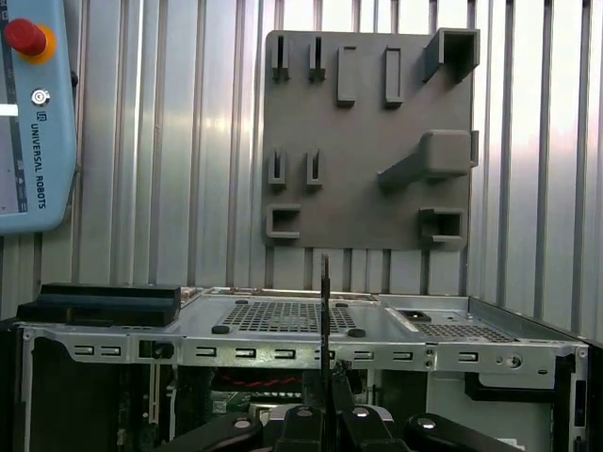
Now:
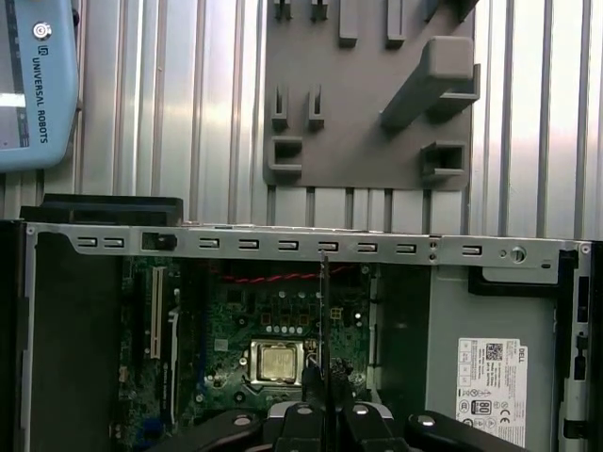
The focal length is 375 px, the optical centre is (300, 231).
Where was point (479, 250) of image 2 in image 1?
[475, 357]
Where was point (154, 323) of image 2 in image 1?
[152, 390]
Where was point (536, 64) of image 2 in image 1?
[535, 123]
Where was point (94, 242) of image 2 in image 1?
[91, 350]
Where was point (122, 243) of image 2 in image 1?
[118, 351]
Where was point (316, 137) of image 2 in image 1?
[314, 198]
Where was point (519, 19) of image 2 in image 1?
[518, 78]
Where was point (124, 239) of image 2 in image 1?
[121, 347]
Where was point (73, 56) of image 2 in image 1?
[71, 121]
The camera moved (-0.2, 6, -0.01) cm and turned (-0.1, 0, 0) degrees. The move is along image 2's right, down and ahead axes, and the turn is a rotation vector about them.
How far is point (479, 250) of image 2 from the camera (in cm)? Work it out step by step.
Same point in image 1: (475, 357)
Lens distortion: small
With the camera's turn undone = (475, 357) rotated by (0.1, 0, 0) degrees = (475, 356)
Parallax in y = 356 − 250 = 106 px
Pixels from centre = 356 − 231 = 125 px
Depth = (focal length × move down − pixels from centre × move ahead) / parallax = (375 × 6 − 125 × (-0.01)) / 106 = (2250 − (-1.25)) / 106 = 2251.25 / 106 = 21.2 cm
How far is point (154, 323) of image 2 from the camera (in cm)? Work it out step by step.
Same point in image 1: (152, 390)
Lens distortion: small
With the camera's turn undone = (152, 390) rotated by (0.1, 0, 0) degrees = (152, 389)
Parallax in y = 389 − 323 = 66 px
Pixels from centre = 389 − 231 = 158 px
Depth = (focal length × move down − pixels from centre × move ahead) / parallax = (375 × 6 − 158 × (-0.01)) / 66 = (2250 − (-1.58)) / 66 = 2251.58 / 66 = 34.1 cm
